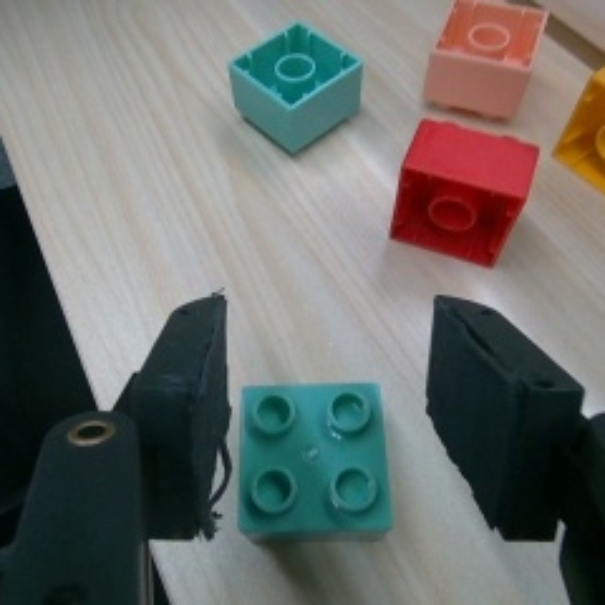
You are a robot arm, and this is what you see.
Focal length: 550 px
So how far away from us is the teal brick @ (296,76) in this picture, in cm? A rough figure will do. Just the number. 18
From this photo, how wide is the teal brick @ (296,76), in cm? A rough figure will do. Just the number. 4
